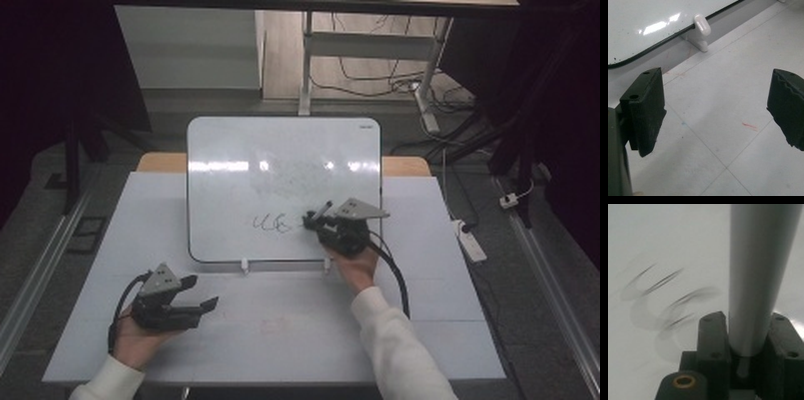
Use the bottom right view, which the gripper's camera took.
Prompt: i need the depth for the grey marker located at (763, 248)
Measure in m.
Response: 0.052

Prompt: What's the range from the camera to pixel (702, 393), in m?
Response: 0.065

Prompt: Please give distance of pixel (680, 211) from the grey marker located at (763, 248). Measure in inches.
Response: 5.7

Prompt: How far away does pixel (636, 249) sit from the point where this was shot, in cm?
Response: 19.8

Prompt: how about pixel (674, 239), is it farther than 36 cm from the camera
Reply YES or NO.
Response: NO

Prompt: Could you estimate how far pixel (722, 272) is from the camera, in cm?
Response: 14.7

